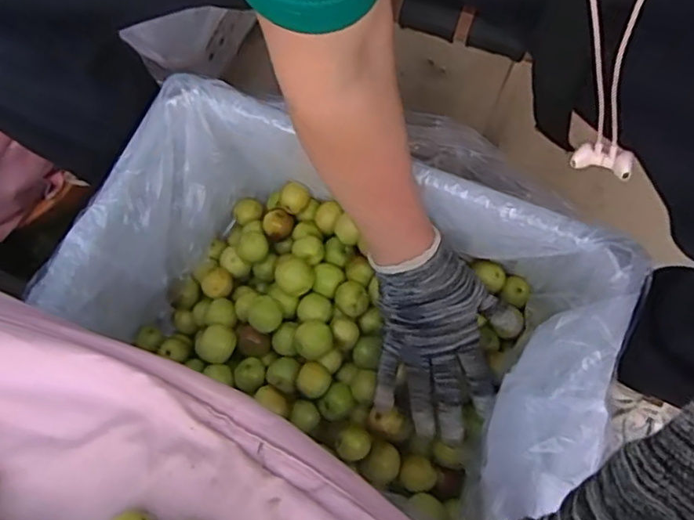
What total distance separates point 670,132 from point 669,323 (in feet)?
0.41

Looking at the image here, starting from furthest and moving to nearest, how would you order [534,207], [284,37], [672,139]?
[534,207] → [672,139] → [284,37]

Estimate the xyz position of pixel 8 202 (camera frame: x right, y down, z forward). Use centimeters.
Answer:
(-36.6, -6.2, 63.2)

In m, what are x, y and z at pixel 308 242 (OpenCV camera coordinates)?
(-0.039, -0.017, 0.590)

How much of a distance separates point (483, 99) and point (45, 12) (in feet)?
1.79

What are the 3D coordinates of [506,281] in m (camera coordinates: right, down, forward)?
(0.147, 0.020, 0.571)

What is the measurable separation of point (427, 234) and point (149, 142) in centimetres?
24.7

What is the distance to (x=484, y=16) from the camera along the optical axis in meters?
0.48

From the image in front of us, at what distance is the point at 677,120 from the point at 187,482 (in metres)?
0.36

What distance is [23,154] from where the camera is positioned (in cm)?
61.3

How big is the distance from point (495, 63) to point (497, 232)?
0.36 meters

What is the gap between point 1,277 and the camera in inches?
19.69

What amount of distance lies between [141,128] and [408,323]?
283mm

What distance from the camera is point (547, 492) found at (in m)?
0.41

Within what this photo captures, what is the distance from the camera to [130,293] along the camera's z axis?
54.9 cm

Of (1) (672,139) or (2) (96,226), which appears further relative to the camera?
(2) (96,226)

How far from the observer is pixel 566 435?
41.1 cm

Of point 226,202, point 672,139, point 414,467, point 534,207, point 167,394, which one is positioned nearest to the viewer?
point 167,394

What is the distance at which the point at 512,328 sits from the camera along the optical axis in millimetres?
524

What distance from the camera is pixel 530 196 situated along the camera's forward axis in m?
0.54

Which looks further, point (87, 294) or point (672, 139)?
point (87, 294)

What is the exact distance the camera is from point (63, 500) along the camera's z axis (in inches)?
12.22

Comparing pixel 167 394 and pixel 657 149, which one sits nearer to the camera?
pixel 167 394
